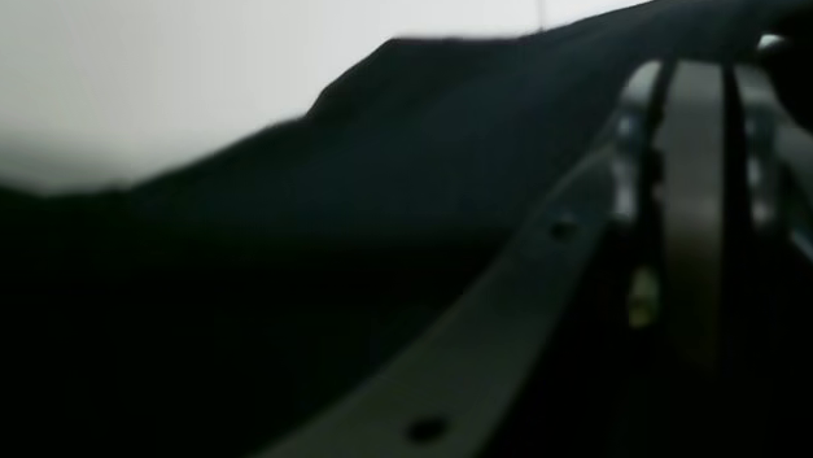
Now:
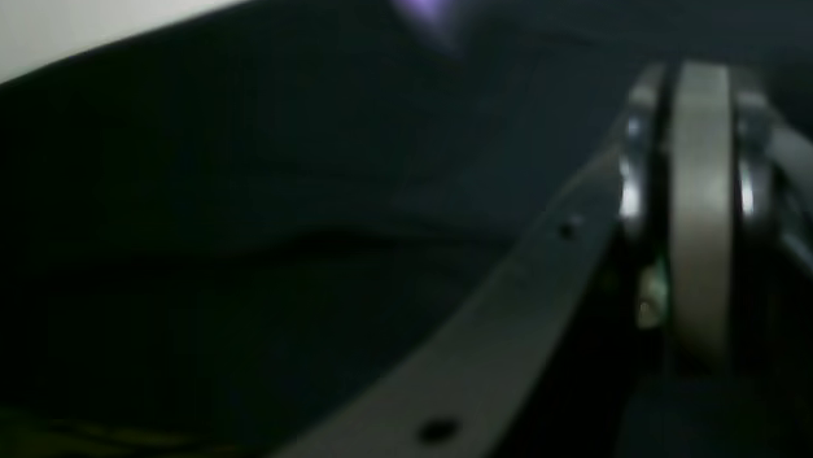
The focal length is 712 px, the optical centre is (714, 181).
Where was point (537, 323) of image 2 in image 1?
on the gripper
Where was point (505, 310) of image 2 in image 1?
on the gripper
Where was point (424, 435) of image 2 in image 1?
on the gripper
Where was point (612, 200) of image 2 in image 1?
on the gripper
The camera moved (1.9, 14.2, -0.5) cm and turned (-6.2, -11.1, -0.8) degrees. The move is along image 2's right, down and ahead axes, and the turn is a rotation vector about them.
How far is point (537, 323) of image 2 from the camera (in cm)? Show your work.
In image 1: it moves with the camera, so can't triangulate
Estimated depth: about 7.1 cm
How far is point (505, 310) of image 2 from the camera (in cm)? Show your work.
In image 1: it moves with the camera, so can't triangulate
Estimated depth: about 7.3 cm
